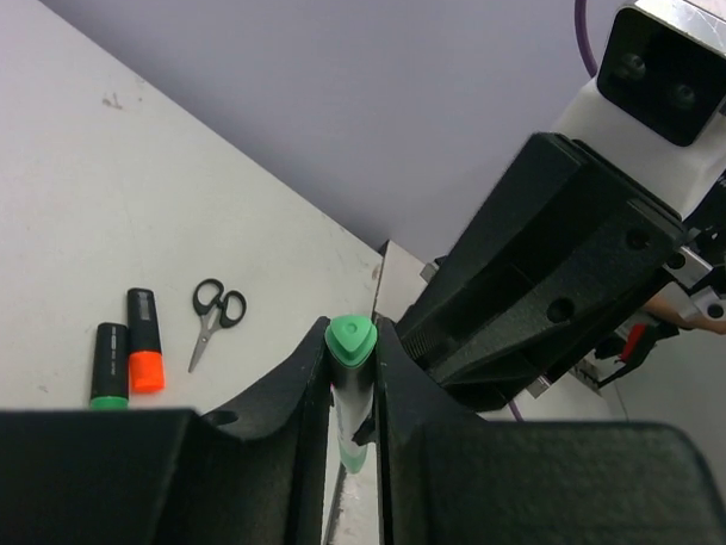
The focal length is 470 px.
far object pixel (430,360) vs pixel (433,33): Pixel (433,33).
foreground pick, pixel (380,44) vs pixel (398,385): Pixel (398,385).
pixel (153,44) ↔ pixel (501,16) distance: 50.0 cm.
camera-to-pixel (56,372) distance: 37.0 cm.
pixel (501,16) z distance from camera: 60.0 cm.
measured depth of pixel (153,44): 68.9 cm.
